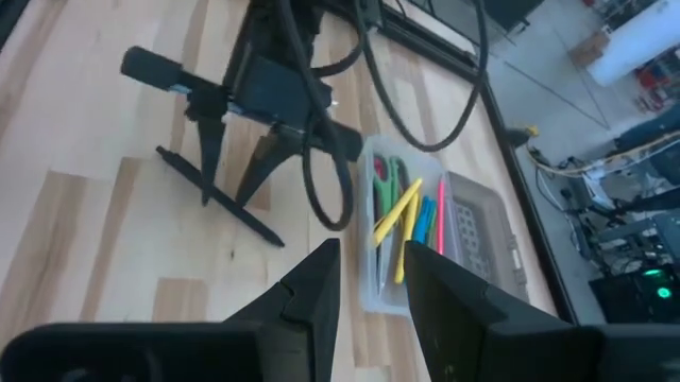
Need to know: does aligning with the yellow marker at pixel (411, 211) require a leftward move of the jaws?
No
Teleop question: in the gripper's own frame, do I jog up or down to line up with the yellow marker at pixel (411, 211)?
Down
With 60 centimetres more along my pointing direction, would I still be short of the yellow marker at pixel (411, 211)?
No
